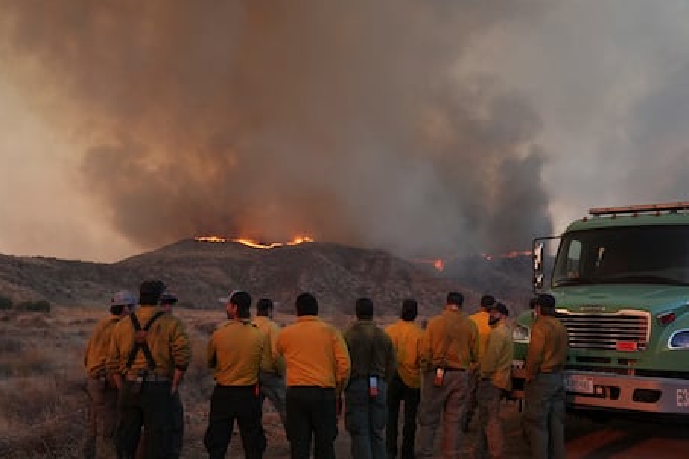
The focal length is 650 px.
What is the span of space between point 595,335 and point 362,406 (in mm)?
3076

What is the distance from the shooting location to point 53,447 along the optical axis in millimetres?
7583

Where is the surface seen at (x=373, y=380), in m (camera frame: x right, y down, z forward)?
(0.31, 1.63, 7.01)

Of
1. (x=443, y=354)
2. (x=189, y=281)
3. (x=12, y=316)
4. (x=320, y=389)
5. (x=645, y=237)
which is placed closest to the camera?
(x=320, y=389)

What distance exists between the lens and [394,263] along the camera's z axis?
7442 centimetres

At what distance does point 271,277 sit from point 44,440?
6141 cm

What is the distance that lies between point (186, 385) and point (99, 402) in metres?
7.24

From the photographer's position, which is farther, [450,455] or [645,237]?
[645,237]

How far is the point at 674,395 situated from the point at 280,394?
4632 mm

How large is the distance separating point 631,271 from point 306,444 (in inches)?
210

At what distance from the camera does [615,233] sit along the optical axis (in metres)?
9.36

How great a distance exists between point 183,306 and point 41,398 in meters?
44.6

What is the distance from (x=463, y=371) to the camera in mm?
7422

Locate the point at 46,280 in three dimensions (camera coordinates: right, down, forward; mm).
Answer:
(-24409, 4197, 54808)

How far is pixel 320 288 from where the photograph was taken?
2577 inches

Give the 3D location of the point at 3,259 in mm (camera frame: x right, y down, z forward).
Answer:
(-29433, 2584, 58017)

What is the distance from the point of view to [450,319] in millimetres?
7534

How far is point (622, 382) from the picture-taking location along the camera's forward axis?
7286 mm

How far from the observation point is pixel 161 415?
6.07 metres

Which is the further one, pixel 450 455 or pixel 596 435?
pixel 596 435

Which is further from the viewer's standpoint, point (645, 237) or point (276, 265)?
point (276, 265)

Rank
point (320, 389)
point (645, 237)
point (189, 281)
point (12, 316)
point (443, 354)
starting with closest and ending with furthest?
point (320, 389) → point (443, 354) → point (645, 237) → point (12, 316) → point (189, 281)

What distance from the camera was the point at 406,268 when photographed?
7348 centimetres
